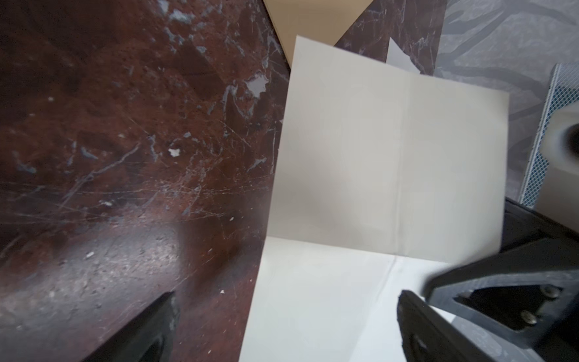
Q1. From the camera, how far is the spot at (127,149)? I need it in mm. Roughly is fine.
A1. around 115 mm

Q2. Check whether the distance from the camera to the spot at (104,61) is below 200 mm. (yes/no)
A2. yes

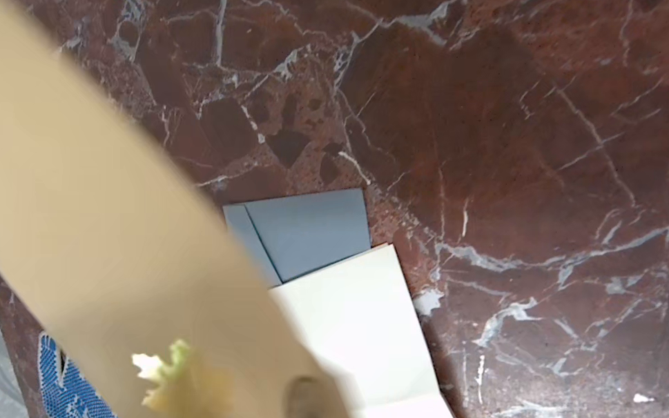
Q3. From the camera, how far is the spot at (402,32)? I need it in mm. Roughly is fine.
A3. around 275 mm

Q4. Check whether the distance from the camera to the spot at (327,70) is below 400 mm. (yes/no)
A4. yes

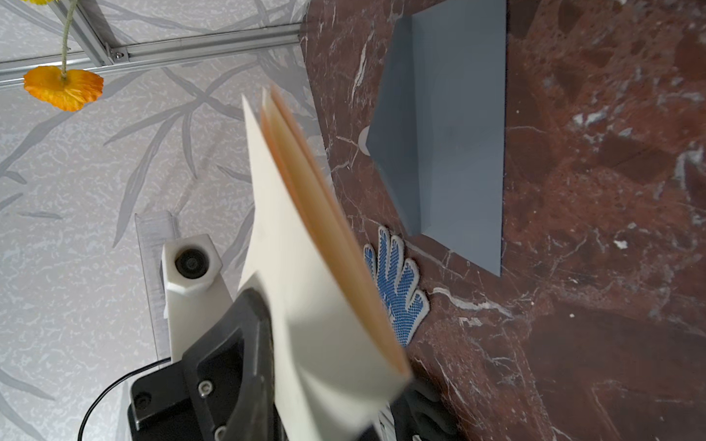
Q5. From the camera, how far is the spot at (104,253)? I need it in mm. Roughly is fine.
A5. around 563 mm

Q6. Check whether the distance from the camera to the spot at (234,435) is below 43 mm. (yes/no)
A6. no

